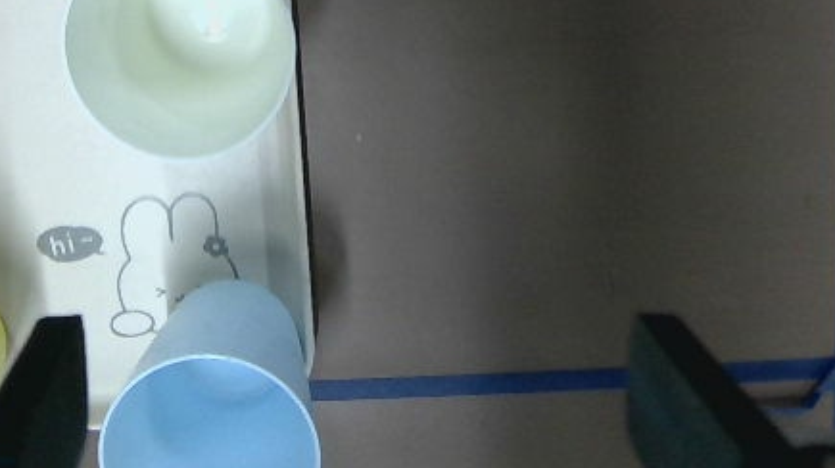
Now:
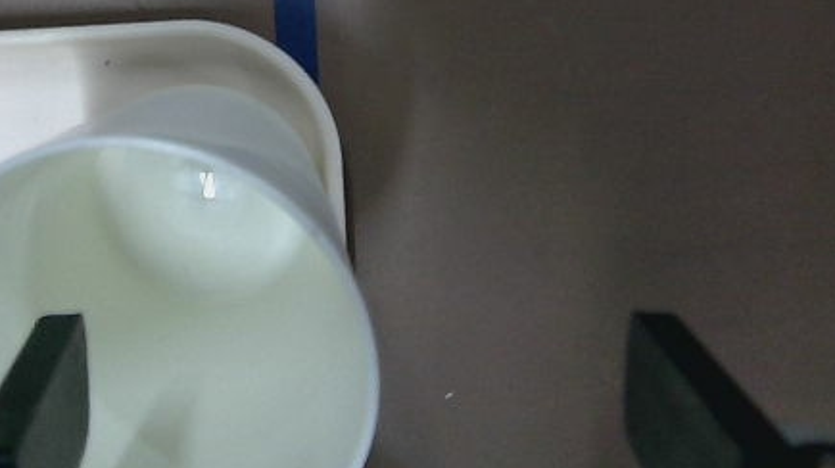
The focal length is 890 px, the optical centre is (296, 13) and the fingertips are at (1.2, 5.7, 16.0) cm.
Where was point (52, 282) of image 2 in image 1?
[126, 49]
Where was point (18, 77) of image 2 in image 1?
out of view
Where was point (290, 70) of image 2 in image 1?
out of view
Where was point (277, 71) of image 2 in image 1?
out of view
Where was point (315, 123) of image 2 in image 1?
out of view
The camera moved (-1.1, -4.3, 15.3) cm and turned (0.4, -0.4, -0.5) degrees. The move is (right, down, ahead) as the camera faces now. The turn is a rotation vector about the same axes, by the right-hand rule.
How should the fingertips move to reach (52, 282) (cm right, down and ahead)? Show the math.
In image 1: (126, 49)
Lens distortion: small
With the camera's turn undone = (126, 49) rotated by (-0.4, 0.4, 0.5) degrees = (132, 54)
Disparity in y = 54 - 282 = -228 px
Pixels from centre = 54 - 13 = 41 px
Depth = (focal length * move down - pixels from centre * move ahead) / disparity = (890 * (-4.3) - 41 * 15.3) / (-228) = (-3827 - 627.3) / (-228) = -4454.3 / (-228) = 19.5 cm
Right of the camera = (x - centre x) * depth / focal length = (52 - 296) * 19.5 / 890 = -5.3 cm
Down from the camera = (y - centre y) * depth / focal length = (282 - 13) * 19.5 / 890 = 5.9 cm
Offset = (right, down, depth) - fingertips = (-5.3, 5.9, 19.5) - (1.2, 5.7, 16.0) = (-6.5, 0.2, 3.5) cm
If I closed now, would that point be between the fingertips? no
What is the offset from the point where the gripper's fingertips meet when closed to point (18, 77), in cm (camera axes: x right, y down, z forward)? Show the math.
In image 1: out of view, so can't triangulate
Estimated depth ≈ 21.5 cm
Right of the camera = (x - centre x) * depth / focal length = (18 - 296) * 21.5 / 890 = -6.7 cm
Down from the camera = (y - centre y) * depth / focal length = (77 - 13) * 21.5 / 890 = 1.5 cm
Offset = (right, down, depth) - fingertips = (-6.7, 1.5, 21.5) - (1.2, 5.7, 16.0) = (-7.9, -4.2, 5.5) cm
If I closed now, would that point be between the fingertips? no
